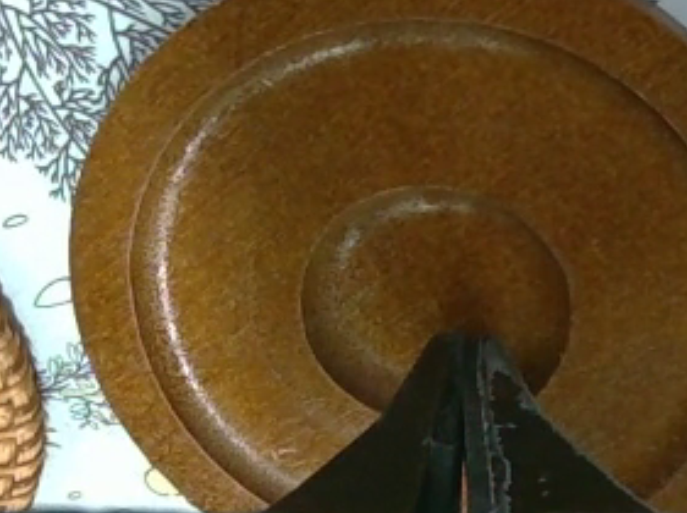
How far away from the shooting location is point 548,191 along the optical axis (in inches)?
5.19

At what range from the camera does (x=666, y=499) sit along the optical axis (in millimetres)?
146

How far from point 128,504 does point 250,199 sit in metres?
0.075

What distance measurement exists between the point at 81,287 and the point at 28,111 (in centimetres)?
2.8

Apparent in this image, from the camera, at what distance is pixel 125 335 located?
0.153 m

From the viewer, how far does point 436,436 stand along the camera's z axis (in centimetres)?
10.1

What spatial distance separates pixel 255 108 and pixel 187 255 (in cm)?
2.6

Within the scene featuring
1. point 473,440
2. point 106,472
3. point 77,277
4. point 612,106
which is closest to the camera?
point 473,440

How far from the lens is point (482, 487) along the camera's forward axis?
0.295 feet

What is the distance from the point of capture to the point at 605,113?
0.125 metres

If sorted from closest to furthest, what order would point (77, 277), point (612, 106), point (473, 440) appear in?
point (473, 440), point (612, 106), point (77, 277)

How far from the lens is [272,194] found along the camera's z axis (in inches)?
5.54

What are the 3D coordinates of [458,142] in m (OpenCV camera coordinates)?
(0.016, -0.016, 0.132)

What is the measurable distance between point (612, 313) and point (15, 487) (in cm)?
11.4

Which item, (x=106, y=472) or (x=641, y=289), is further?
(x=106, y=472)

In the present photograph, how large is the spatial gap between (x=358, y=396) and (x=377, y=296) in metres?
0.018

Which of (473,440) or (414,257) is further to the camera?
(414,257)

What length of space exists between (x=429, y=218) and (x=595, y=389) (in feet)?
0.120

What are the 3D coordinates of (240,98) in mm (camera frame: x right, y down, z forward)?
(-14, -22, 134)

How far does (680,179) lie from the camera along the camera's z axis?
0.414 ft

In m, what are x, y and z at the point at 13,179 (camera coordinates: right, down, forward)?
(-0.052, -0.012, 0.159)

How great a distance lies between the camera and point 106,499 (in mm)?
187

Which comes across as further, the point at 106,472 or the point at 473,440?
the point at 106,472
